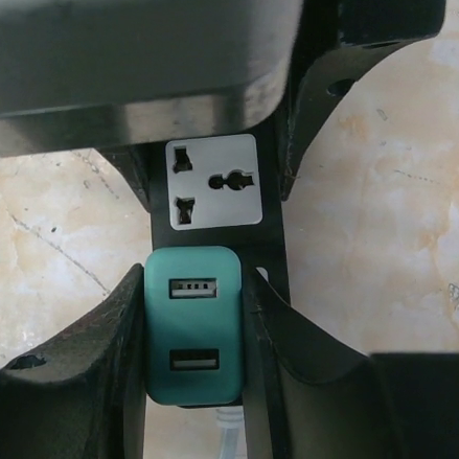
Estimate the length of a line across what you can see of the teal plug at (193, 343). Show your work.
Real size ≈ 3.9 cm
Opposite edges: (191, 247), (195, 404)
Size in the image = √((195 - 191)² + (404 - 247)²) = 157 px
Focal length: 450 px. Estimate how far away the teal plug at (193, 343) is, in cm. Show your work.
Distance from the camera = focal length × real size / size in the image = 450 × 3.9 / 157 = 11.2 cm
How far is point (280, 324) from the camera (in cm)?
9.3
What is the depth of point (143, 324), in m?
0.10
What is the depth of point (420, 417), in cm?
3.2
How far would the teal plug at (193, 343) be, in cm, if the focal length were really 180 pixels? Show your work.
Distance from the camera = focal length × real size / size in the image = 180 × 3.9 / 157 = 4.5 cm
